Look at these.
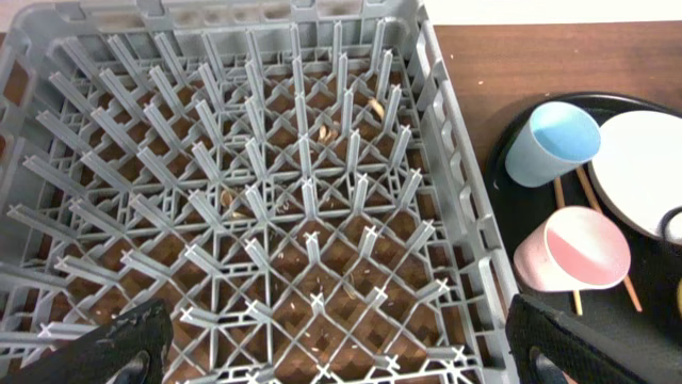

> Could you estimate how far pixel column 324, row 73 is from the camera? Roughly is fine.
The depth is 493 millimetres.
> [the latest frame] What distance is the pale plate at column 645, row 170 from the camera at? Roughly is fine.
Roughly 441 millimetres from the viewpoint.
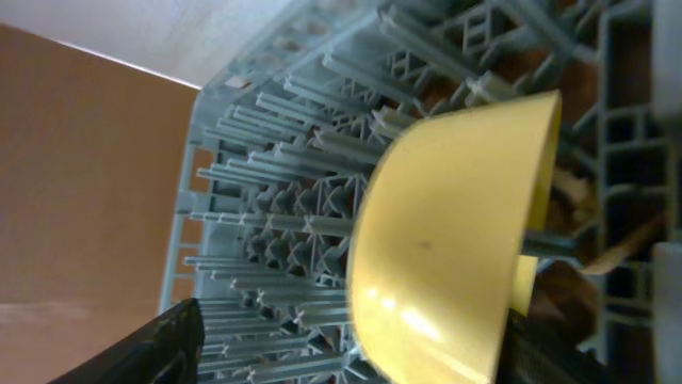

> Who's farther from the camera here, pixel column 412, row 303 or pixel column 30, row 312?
Pixel column 30, row 312 is more distant.
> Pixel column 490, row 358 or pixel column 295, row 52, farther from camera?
The farther one is pixel column 295, row 52.
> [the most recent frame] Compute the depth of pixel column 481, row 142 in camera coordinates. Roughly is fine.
Looks like 93 millimetres.
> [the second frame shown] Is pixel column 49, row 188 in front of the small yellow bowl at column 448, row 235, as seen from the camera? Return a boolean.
False
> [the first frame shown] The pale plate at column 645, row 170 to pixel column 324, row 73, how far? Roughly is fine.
Straight line: 443 millimetres.
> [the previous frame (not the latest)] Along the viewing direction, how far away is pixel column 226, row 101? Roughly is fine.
About 470 millimetres from the camera.
